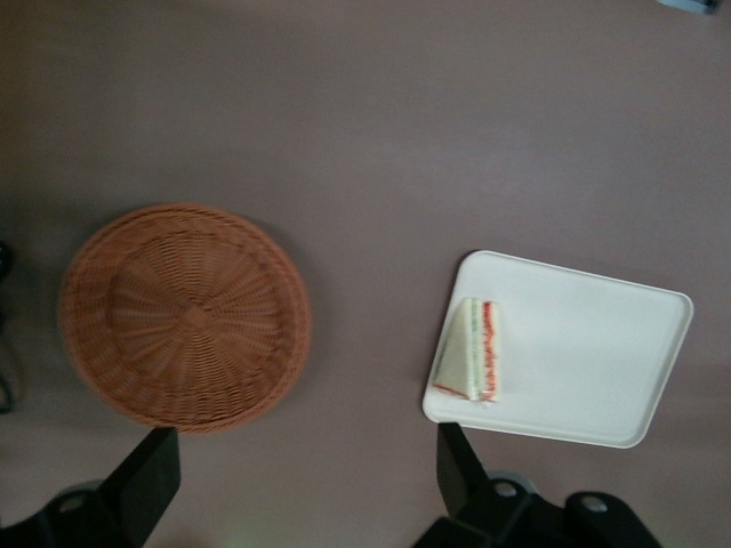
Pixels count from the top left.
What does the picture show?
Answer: A round woven basket and a white tray with a sandwich wedge sit on a plain greyish surface, with black gripper fingers at the bottom edge.
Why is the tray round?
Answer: It isn't; it's rectangular.
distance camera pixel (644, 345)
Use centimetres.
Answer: 67.4 cm.
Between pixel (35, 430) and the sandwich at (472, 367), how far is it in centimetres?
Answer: Around 59.9 cm, point to point.
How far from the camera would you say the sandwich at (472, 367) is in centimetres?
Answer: The sandwich at (472, 367) sits about 60.0 cm away.
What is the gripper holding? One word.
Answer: Nothing
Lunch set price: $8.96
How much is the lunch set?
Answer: The lunch set costs $8.96.
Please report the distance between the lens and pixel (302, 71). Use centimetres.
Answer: 53.2 cm or so.
